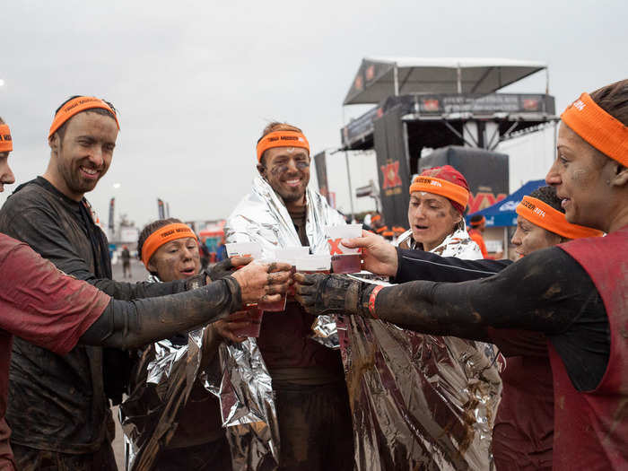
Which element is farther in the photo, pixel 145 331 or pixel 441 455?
pixel 441 455

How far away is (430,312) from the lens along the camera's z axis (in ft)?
4.74

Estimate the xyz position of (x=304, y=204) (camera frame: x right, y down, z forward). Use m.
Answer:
(-0.06, -0.19, 2.73)

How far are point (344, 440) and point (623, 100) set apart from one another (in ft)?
6.90

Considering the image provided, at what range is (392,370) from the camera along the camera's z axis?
7.61 ft

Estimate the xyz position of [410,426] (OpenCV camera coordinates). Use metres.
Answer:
(0.51, 1.02, 2.33)

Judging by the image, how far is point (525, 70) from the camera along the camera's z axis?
26.2 m

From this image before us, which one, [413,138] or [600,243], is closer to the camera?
[600,243]

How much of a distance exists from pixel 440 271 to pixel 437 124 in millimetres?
23606

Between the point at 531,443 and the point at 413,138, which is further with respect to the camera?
the point at 413,138

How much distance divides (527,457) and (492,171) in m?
17.8

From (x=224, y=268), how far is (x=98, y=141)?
2.92 ft

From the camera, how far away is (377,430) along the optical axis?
2.34m

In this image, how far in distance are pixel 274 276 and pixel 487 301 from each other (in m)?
1.02

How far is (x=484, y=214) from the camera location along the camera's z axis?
11344 millimetres

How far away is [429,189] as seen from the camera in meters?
2.87

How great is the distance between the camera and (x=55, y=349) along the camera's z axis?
1.46 m

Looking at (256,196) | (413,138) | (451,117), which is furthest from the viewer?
(413,138)

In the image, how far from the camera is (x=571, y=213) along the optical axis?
1.37 meters

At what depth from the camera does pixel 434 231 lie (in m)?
2.85

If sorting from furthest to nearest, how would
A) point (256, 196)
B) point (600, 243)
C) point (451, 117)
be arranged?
point (451, 117) → point (256, 196) → point (600, 243)

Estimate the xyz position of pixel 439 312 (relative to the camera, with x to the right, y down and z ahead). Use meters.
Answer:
(0.40, 0.25, 1.41)

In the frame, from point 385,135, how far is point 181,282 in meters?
19.8
